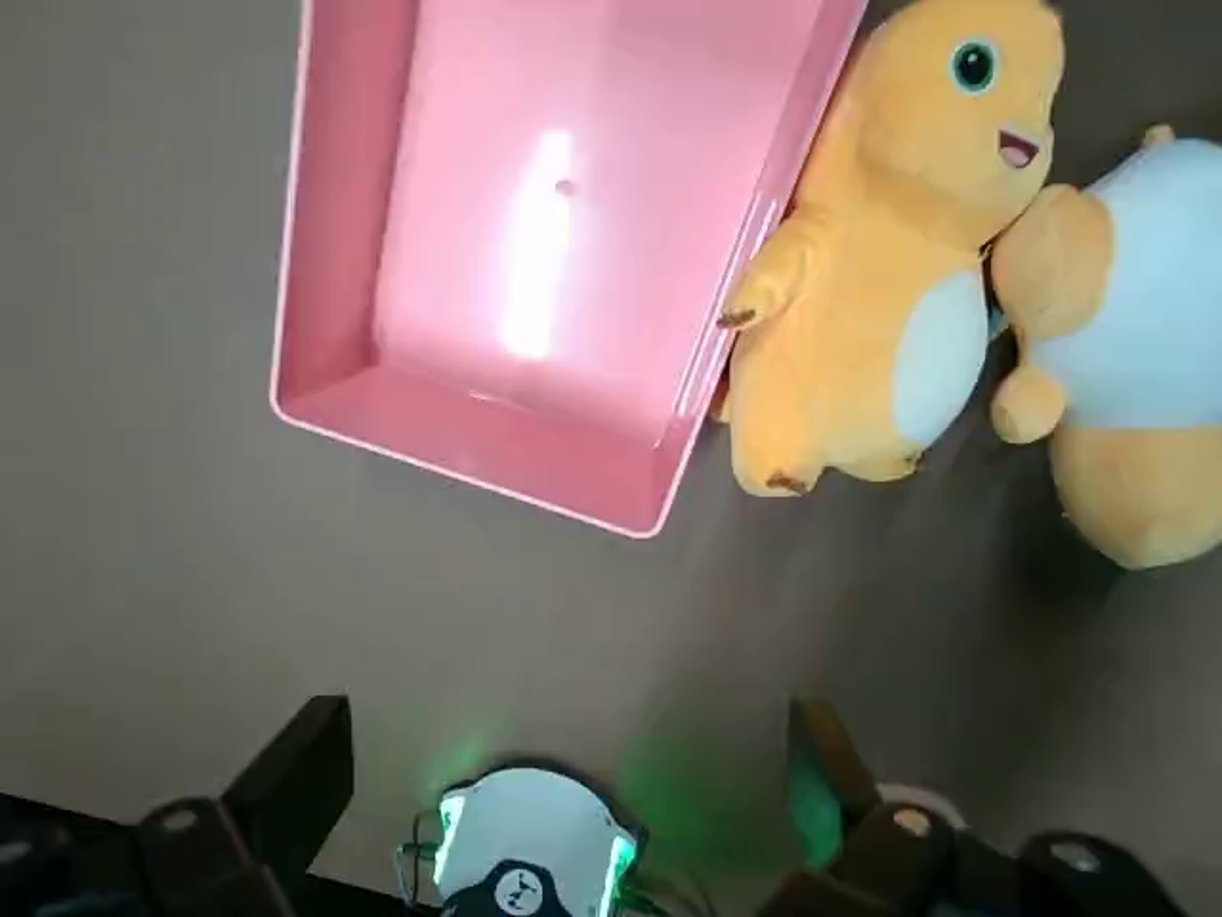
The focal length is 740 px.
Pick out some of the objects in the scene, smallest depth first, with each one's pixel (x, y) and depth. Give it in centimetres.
- yellow dinosaur plush toy: [862, 319]; 34.2 cm
- yellow and white plush toy: [1110, 291]; 34.4 cm
- pink plastic bin: [516, 235]; 46.5 cm

